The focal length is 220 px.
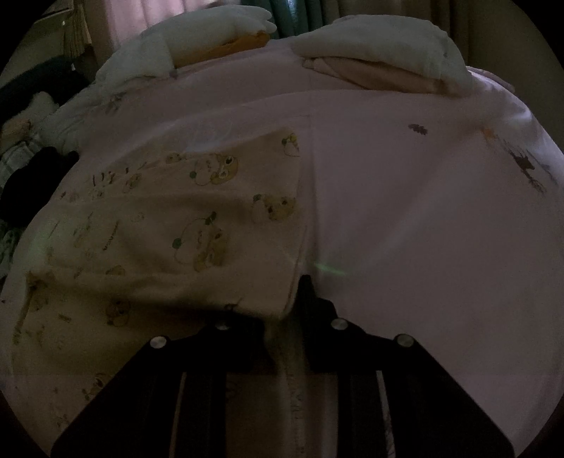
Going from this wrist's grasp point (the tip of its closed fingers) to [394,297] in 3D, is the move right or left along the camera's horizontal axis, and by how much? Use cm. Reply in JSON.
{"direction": "right", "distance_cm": 5.3}

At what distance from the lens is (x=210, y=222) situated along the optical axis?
140mm

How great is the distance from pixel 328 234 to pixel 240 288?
56 mm

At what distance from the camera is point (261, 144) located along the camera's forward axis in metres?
0.174

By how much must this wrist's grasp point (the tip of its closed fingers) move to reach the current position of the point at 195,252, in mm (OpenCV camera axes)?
(-56, -26, 1)

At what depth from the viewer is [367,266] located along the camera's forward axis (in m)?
0.106

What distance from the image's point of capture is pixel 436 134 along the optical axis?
17.2cm

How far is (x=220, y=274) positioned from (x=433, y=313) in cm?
11.4

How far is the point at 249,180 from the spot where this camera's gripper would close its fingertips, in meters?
0.084

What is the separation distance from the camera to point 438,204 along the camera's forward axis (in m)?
0.121

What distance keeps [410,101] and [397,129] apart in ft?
0.266

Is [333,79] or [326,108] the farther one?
[333,79]

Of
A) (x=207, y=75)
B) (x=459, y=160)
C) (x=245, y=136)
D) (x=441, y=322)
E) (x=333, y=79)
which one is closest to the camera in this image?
(x=441, y=322)

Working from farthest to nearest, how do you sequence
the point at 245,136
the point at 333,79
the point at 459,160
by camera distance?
the point at 333,79 → the point at 245,136 → the point at 459,160

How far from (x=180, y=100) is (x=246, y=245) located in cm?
34.6

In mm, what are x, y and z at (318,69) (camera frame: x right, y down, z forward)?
(56, -257, 265)

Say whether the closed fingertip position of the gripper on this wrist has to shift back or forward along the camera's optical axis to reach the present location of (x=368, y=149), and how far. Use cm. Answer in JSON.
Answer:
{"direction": "forward", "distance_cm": 3.7}

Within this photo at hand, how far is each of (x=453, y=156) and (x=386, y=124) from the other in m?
0.077

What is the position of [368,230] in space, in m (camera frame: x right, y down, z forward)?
(0.049, -0.002, 0.119)

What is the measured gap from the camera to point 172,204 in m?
0.151

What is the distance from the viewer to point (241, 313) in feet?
0.309

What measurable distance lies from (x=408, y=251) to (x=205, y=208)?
132mm

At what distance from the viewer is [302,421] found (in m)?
0.077

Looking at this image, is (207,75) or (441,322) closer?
(441,322)

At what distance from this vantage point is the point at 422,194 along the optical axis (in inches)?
5.09

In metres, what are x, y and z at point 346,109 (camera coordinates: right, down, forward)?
(0.071, -0.140, 0.209)
